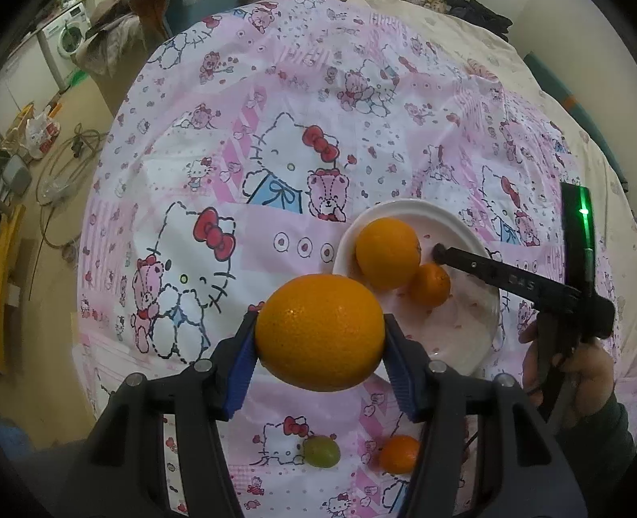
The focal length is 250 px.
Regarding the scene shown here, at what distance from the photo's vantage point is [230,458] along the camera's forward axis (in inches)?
5.87

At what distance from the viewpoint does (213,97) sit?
23.2 cm

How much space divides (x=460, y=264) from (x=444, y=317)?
0.062 meters

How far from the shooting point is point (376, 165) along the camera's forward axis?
26.7 centimetres

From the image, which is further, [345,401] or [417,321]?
[417,321]

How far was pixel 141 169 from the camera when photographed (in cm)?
20.2

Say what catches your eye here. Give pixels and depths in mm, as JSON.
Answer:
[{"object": "small tangerine", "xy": [399, 454], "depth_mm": 161}, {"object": "green grape", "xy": [322, 451], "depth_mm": 160}, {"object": "cartoon-print tablecloth", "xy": [197, 178], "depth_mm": 207}]

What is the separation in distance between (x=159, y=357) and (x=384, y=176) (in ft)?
0.946

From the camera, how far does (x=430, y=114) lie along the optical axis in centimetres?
31.4

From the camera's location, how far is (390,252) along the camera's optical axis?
0.656 ft

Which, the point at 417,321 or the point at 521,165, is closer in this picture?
the point at 417,321

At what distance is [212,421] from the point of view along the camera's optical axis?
5.7 cm

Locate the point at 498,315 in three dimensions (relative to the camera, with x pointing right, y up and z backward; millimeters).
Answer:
(202, -65, -219)

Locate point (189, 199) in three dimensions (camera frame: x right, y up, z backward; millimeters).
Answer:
(-117, 54, -200)

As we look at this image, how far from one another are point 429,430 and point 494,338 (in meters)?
0.258

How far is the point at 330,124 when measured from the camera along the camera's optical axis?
0.276m

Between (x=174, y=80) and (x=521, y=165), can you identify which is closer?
(x=174, y=80)

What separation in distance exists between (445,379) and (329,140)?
26.8cm
